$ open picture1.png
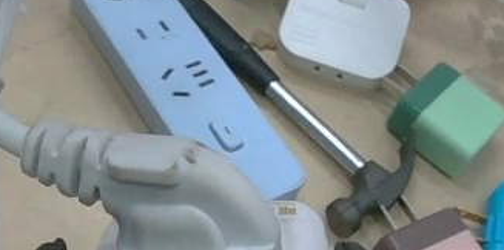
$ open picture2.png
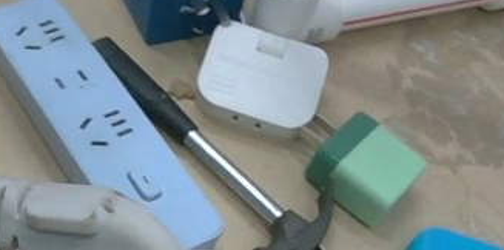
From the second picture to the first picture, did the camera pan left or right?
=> left
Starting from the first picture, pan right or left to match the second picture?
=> right
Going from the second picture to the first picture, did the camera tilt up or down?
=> down
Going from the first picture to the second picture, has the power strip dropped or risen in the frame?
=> dropped
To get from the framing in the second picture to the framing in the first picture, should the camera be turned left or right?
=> left
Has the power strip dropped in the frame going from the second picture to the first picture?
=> no
